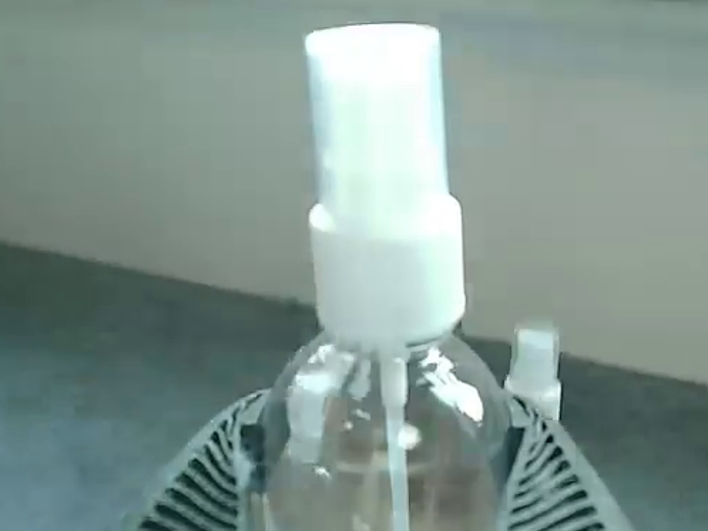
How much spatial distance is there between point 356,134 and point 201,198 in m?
0.437

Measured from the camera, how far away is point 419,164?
0.294ft

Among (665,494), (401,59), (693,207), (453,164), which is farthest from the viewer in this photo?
(453,164)

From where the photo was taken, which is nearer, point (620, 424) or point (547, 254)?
point (620, 424)

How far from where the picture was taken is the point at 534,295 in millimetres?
439

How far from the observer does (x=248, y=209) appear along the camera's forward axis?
496mm

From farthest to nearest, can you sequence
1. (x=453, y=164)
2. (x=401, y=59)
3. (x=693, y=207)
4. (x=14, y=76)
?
(x=14, y=76)
(x=453, y=164)
(x=693, y=207)
(x=401, y=59)

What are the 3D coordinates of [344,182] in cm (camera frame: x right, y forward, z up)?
(-0.1, 9.1, 1.2)

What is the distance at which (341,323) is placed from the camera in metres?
0.100

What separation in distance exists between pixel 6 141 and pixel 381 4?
35.1 centimetres

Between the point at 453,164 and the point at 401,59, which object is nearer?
the point at 401,59

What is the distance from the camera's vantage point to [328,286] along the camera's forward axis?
99 millimetres

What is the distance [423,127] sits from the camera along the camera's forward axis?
8.8 cm

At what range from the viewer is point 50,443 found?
15.41 inches

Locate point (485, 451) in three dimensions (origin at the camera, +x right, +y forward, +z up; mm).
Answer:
(22, 105, -31)

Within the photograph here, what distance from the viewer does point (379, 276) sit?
0.308 ft

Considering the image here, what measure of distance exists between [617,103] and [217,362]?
306 mm

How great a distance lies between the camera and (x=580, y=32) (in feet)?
1.150

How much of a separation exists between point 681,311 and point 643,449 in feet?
0.314

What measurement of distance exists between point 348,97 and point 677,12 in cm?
30.2

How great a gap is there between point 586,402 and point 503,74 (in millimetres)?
213

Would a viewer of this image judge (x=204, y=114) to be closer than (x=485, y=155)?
No

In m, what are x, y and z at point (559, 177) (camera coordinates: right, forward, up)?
(0.128, 0.395, 0.056)
